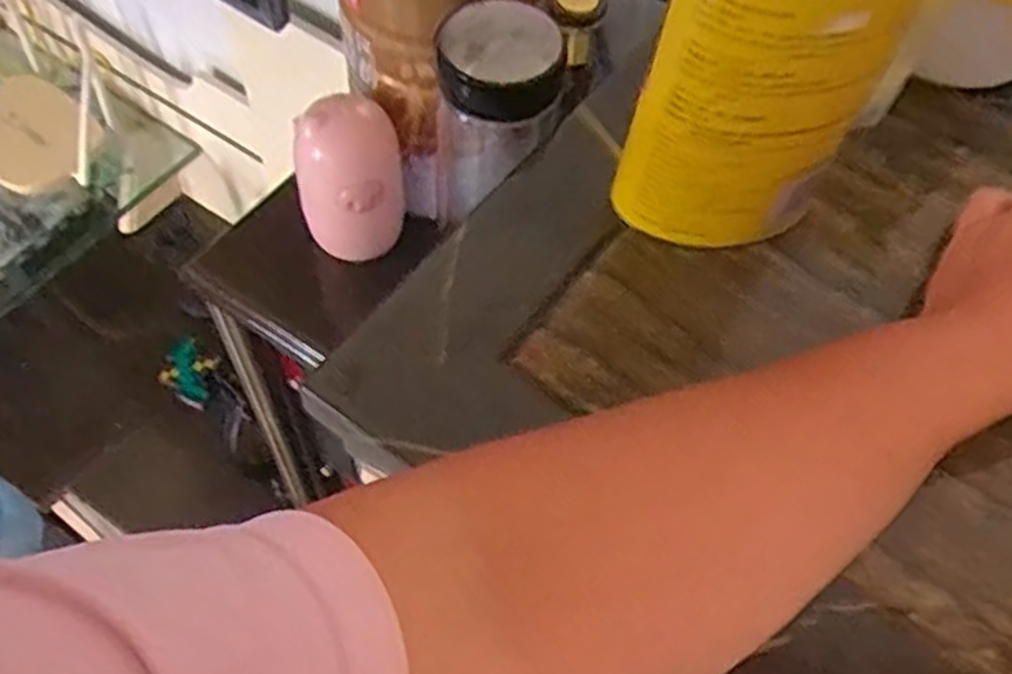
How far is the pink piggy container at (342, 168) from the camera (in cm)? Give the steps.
Edges: (338, 92), (359, 262)
Actual size ≈ 10.8 cm
Size in pixels = √((359 - 338)² + (262 - 92)²) = 171 px
Focal length ≈ 870 px
Depth = focal length × actual size / size in pixels = 870 × 10.8 / 171 = 54.9 cm
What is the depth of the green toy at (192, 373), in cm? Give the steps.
Edges: (166, 356), (212, 393)
Actual size ≈ 8.2 cm
Size in pixels = √((212 - 166)² + (393 - 356)²) = 59 px
Depth = focal length × actual size / size in pixels = 870 × 8.2 / 59 = 120.9 cm
